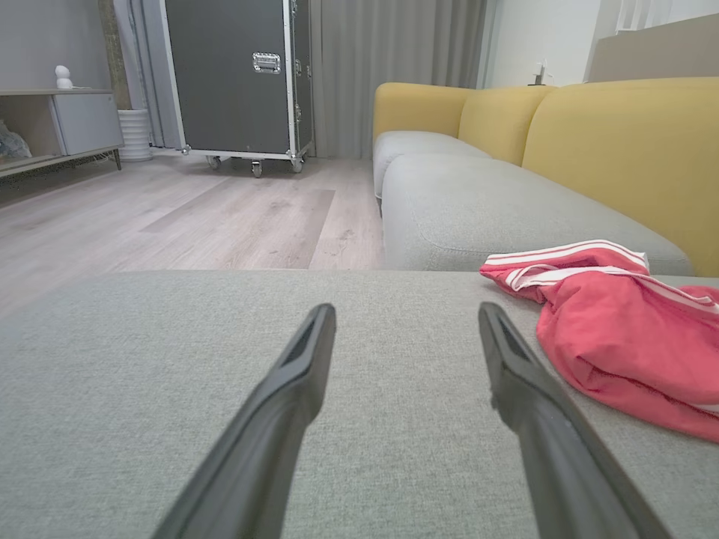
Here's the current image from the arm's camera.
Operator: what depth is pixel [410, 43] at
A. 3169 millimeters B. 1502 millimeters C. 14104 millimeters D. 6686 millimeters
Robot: A.
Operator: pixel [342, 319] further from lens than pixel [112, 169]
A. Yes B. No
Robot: B.
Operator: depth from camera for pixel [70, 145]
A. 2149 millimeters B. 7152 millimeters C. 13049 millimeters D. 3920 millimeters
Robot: A.
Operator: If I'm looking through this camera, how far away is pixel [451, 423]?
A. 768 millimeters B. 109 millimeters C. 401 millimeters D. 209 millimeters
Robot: D.
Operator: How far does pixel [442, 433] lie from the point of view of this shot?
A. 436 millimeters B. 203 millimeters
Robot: B.
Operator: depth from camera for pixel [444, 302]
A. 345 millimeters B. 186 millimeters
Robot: A.
